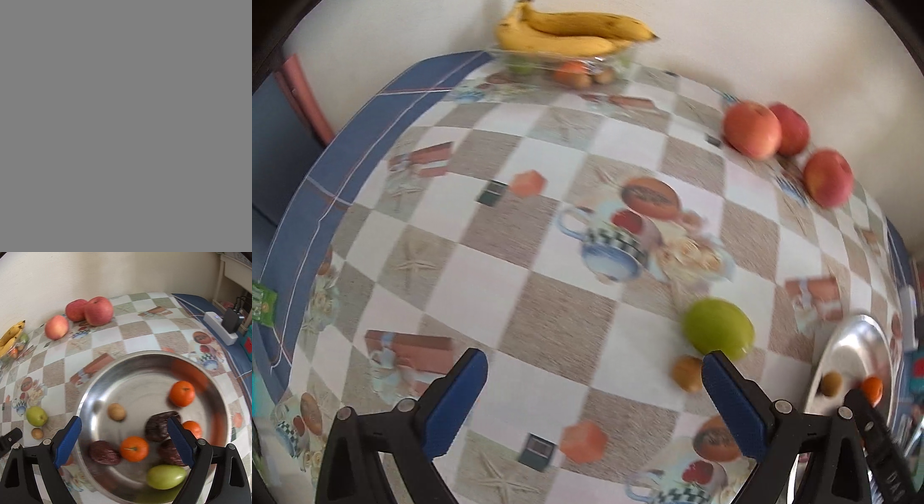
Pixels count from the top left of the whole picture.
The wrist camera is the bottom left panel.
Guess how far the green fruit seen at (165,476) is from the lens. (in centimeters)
10.0 cm
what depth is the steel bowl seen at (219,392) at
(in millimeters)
142 mm
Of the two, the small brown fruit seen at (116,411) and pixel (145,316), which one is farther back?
Pixel (145,316)
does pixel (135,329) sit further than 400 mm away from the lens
No
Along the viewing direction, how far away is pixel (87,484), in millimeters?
124 mm
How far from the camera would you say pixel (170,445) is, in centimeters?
12.6 cm
